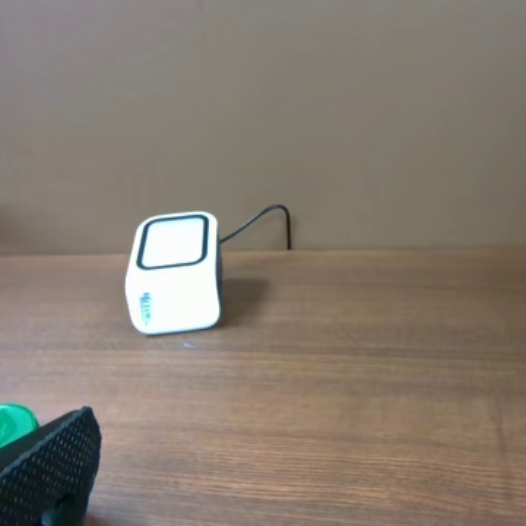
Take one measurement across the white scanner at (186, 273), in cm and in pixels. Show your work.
Physical size ~ 9.1 cm
Endpoints: (127, 273), (219, 273)
Size in the image = 219 - 127 = 92 px
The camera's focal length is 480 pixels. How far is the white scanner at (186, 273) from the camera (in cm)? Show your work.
Depth = focal length * physical size / size in the image = 480 * 9.1 / 92 = 47.5 cm
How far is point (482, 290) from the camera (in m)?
0.517
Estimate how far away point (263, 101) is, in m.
0.560
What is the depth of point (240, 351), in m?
0.442
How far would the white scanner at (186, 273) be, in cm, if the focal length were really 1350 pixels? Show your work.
Depth = focal length * physical size / size in the image = 1350 * 9.1 / 92 = 133.5 cm
